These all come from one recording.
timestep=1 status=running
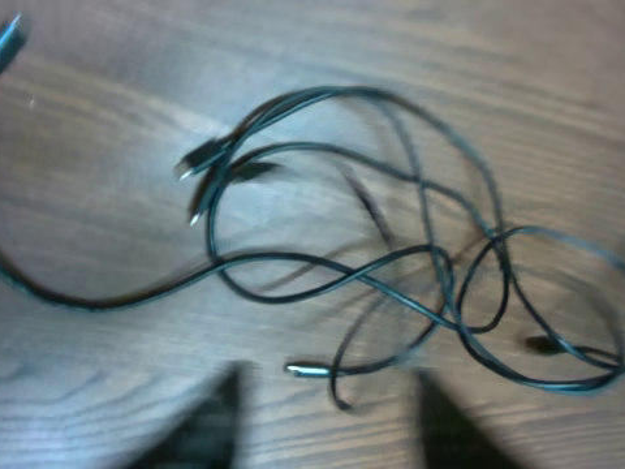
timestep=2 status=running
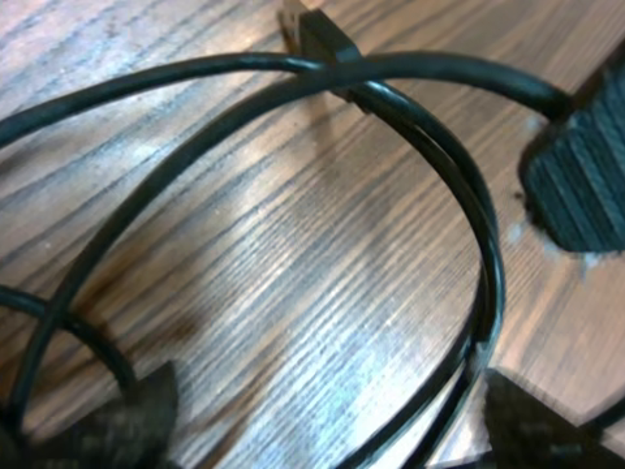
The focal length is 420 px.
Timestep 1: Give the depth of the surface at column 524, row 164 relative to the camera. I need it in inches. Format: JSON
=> {"estimate_in": 13.4}
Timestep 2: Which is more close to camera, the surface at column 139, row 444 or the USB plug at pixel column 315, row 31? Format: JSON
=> {"estimate": "surface at column 139, row 444"}
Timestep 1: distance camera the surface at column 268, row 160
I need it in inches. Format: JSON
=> {"estimate_in": 10.6}
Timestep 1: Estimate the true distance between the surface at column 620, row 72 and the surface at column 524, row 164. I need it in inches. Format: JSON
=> {"estimate_in": 5.3}
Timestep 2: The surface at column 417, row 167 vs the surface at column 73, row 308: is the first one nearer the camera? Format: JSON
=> {"estimate": false}
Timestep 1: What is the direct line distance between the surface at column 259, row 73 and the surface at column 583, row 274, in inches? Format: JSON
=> {"estimate_in": 13.6}
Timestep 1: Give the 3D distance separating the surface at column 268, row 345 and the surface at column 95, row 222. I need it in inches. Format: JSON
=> {"estimate_in": 5.2}
